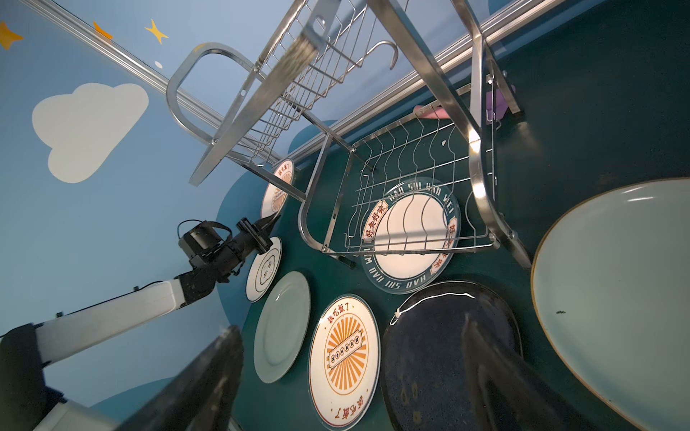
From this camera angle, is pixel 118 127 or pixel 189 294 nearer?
pixel 189 294

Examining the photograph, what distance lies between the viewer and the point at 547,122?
340mm

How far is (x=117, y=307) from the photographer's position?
0.384 meters

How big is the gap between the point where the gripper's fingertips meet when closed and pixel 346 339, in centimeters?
37.9

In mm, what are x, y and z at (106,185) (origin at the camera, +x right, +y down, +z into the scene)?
(-637, -28, 642)

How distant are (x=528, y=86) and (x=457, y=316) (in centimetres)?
35.2

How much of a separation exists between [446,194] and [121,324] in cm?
55.4

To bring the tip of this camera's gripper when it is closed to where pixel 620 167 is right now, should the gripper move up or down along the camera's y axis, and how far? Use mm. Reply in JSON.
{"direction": "up", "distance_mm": 80}

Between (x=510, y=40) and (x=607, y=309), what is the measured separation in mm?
396

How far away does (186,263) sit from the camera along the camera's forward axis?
724 millimetres

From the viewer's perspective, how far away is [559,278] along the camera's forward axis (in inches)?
9.83

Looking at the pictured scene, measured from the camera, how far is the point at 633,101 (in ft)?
0.922

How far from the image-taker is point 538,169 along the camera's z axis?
32.2cm

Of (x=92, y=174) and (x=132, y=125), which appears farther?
(x=132, y=125)

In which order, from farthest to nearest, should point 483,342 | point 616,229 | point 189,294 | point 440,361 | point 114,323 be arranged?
1. point 189,294
2. point 114,323
3. point 440,361
4. point 616,229
5. point 483,342

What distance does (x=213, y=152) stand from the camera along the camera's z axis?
0.783 feet

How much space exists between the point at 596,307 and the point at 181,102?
101.4 centimetres

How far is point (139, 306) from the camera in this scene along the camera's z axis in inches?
15.89

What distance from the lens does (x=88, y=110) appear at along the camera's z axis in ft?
2.118

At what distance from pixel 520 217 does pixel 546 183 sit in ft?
0.169

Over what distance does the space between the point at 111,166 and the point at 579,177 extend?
98.5cm

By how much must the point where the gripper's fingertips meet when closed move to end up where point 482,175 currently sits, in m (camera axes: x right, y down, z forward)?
(0.124, -0.069, 0.126)

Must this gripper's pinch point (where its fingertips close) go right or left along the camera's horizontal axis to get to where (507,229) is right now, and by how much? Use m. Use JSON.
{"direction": "right", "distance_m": 0.157}

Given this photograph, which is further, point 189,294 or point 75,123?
point 75,123

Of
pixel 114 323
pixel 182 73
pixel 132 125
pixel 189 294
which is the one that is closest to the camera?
pixel 182 73

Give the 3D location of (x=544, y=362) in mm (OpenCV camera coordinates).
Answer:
(197, 155, 242)

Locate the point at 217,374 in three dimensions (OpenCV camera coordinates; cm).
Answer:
(-3.9, 5.0, 7.3)
